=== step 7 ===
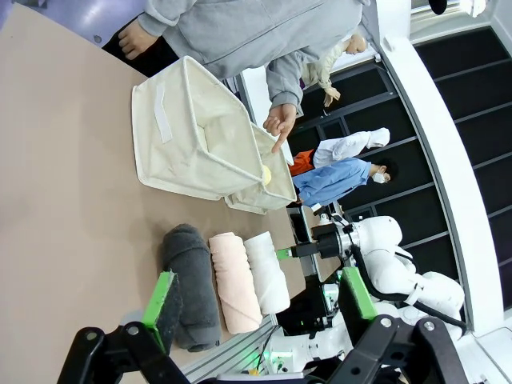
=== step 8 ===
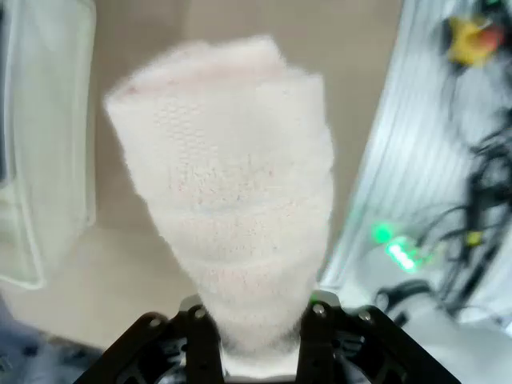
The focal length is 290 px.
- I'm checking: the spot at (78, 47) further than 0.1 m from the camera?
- Yes.
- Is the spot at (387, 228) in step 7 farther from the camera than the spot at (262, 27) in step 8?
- Yes.
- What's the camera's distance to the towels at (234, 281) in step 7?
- 0.572 m.
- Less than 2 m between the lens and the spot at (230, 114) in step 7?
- Yes.
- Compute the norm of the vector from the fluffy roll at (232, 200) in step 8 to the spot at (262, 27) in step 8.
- 0.257 m.
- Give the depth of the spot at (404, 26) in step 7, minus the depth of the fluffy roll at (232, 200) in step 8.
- 3.128 m.
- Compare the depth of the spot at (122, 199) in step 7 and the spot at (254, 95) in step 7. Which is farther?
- The spot at (254, 95) in step 7.
